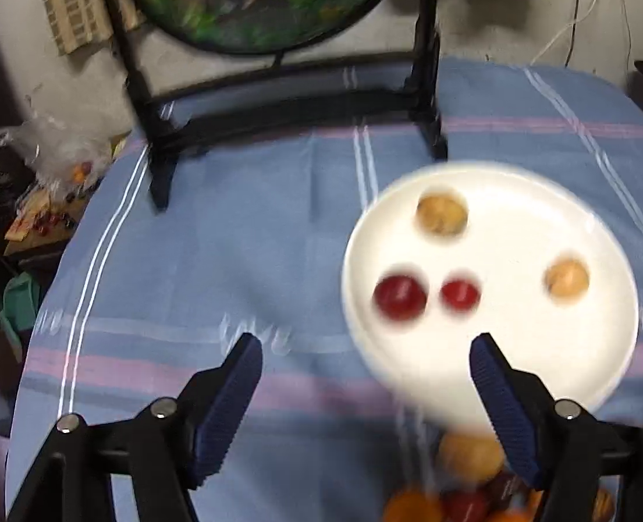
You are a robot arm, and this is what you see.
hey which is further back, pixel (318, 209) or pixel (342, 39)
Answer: pixel (342, 39)
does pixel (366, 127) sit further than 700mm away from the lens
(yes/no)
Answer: no
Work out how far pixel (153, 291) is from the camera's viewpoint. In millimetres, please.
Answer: approximately 317mm
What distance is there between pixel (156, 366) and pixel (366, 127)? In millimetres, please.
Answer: approximately 367mm
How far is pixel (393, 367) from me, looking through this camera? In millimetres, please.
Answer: approximately 231mm
